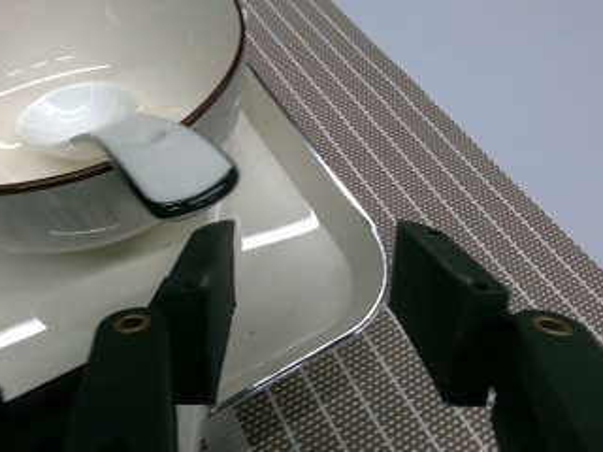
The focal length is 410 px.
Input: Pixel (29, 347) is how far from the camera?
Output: 12.5 cm.
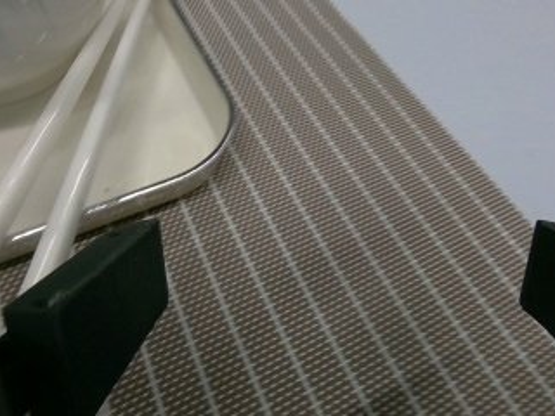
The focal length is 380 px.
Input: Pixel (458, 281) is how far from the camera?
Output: 12.4 cm.
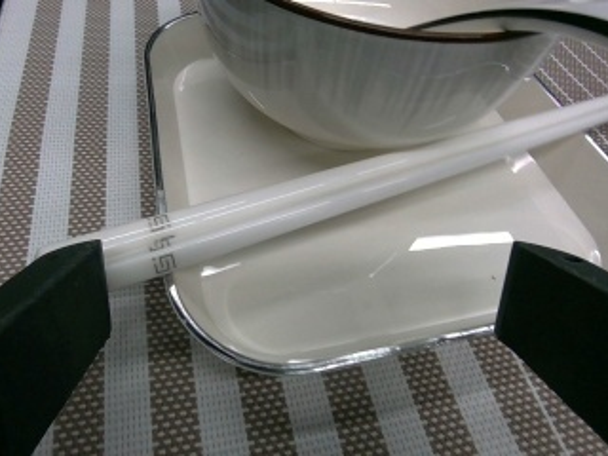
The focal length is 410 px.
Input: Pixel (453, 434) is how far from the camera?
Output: 11.0 cm.
